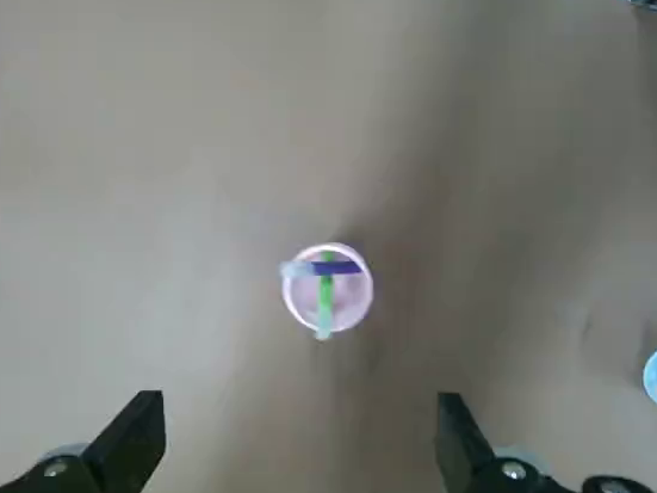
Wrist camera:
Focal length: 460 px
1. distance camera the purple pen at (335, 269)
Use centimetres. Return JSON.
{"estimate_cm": 52.2}
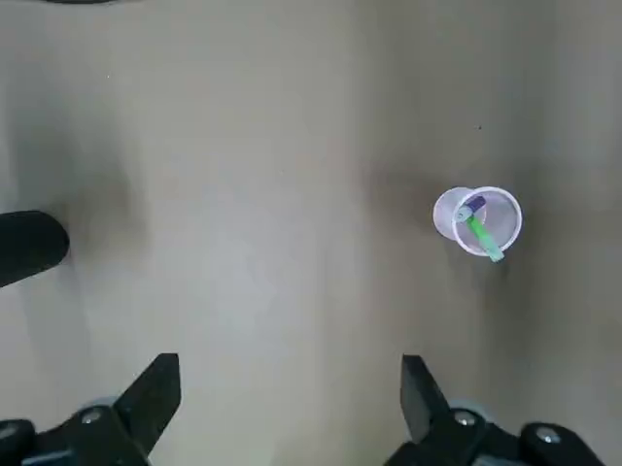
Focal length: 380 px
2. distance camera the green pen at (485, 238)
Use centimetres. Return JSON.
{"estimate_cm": 49.0}
